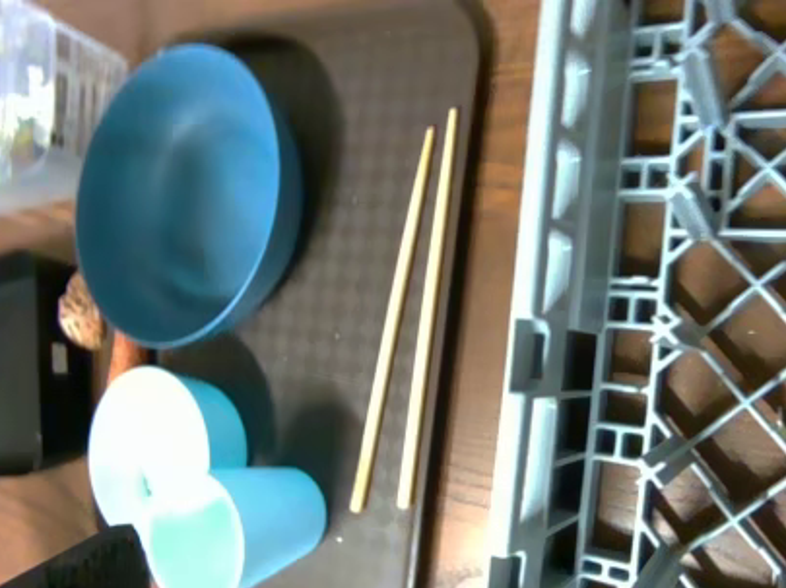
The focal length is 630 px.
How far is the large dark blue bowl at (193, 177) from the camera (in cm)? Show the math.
True size ~ 20.1 cm
Edge pixels: (189, 45), (189, 342)
Size in pixels = 342 - 45 = 297 px
Distance from the camera = focal length * true size / size in pixels = 630 * 20.1 / 297 = 42.6 cm
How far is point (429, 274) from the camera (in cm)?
37.2
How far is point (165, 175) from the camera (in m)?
0.478
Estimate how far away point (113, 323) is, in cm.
44.4
